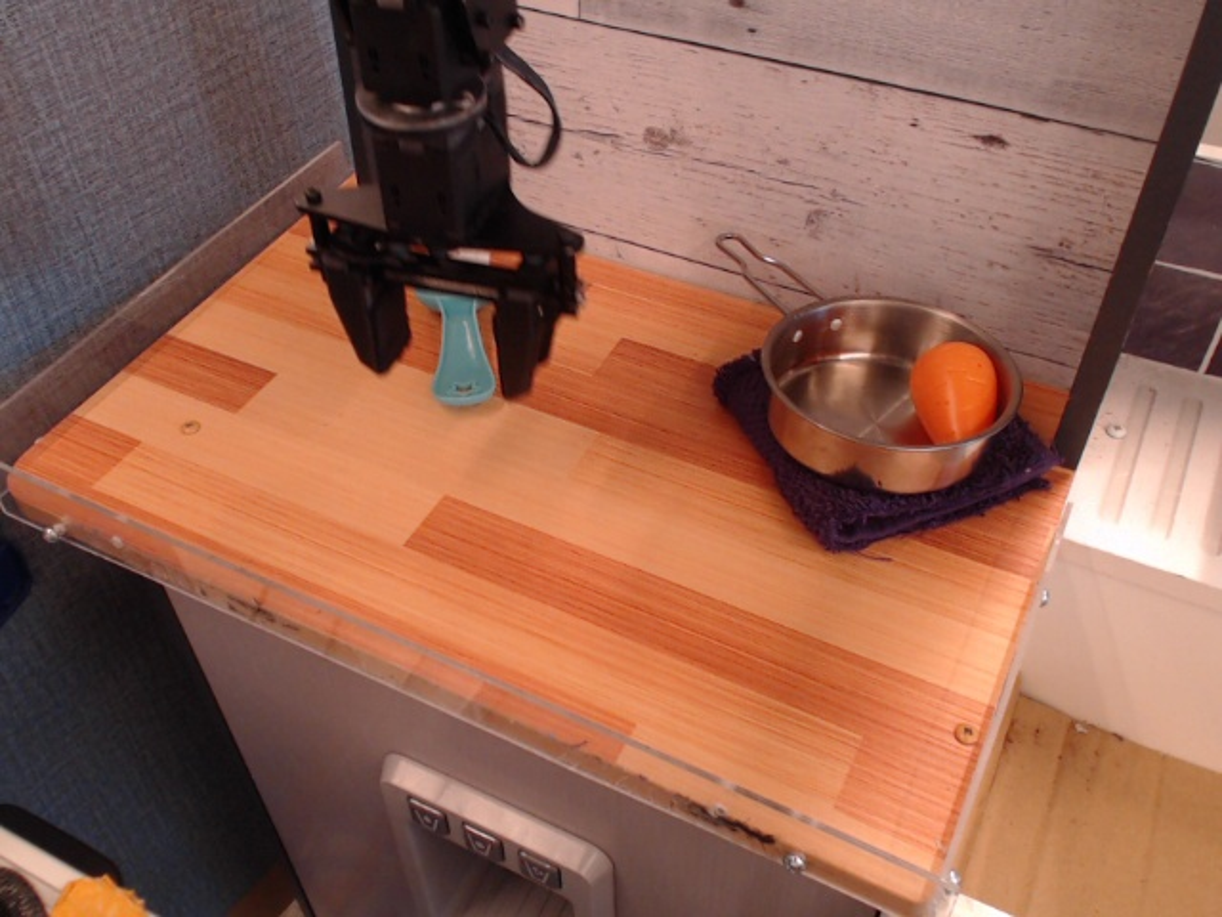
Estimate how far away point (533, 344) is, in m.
0.397
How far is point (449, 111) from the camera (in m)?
0.346
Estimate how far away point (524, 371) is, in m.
0.406
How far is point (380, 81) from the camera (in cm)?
34.5
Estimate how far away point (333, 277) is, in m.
0.401
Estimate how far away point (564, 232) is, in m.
0.380
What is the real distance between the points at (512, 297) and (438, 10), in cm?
9.4
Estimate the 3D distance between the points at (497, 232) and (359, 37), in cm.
7.4
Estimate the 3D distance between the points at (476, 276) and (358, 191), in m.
0.051
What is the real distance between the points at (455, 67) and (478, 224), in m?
0.055
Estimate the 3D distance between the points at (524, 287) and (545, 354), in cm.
4.9
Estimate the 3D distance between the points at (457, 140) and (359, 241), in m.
0.065
